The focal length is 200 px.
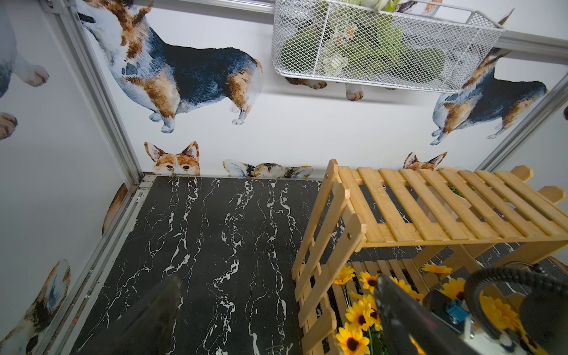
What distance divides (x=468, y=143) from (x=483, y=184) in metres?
0.566

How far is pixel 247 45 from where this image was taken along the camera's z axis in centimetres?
43.1

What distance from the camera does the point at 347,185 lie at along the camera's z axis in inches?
8.23

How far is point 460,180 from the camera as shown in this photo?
26.9 centimetres

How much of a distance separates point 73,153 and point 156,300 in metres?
0.492

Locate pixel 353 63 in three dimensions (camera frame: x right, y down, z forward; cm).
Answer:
(13.5, -18.5, 35.5)

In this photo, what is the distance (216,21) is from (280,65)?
0.566 feet

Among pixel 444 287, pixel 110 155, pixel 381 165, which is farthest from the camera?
pixel 381 165

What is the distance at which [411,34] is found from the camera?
330 mm

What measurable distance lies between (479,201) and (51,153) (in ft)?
2.161

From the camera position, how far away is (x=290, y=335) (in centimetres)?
35.5

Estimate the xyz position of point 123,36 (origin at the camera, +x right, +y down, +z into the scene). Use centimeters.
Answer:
(-31.0, -25.8, 39.8)

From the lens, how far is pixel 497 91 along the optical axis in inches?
22.26

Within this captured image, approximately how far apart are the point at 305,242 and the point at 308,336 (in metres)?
0.132

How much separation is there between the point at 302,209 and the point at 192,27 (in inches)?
18.59

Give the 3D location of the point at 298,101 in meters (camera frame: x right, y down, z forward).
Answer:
(0.055, -0.177, 0.521)

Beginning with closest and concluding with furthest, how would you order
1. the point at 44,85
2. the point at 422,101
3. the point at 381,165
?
the point at 44,85, the point at 422,101, the point at 381,165

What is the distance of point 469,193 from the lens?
0.826 ft

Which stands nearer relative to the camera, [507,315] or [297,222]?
[507,315]

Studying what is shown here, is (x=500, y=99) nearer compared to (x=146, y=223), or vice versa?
(x=146, y=223)

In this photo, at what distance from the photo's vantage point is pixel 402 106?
1.841 feet

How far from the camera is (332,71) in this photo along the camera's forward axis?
1.174ft
